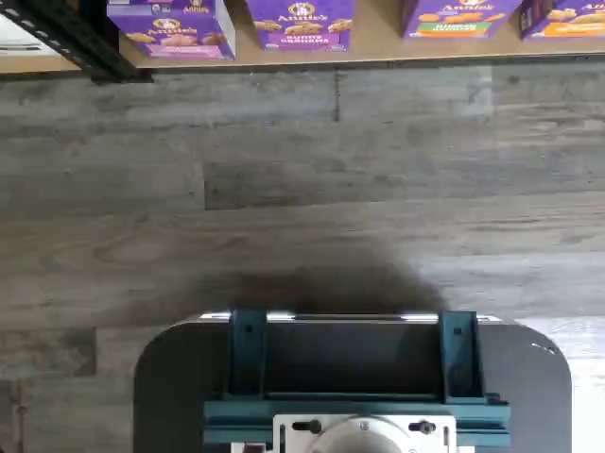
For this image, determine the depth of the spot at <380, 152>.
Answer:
98.6 cm
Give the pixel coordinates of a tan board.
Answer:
<378, 49>
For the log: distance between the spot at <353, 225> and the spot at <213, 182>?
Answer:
25.5 cm
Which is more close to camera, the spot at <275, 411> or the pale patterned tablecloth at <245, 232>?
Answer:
The camera can't see the pale patterned tablecloth from here.
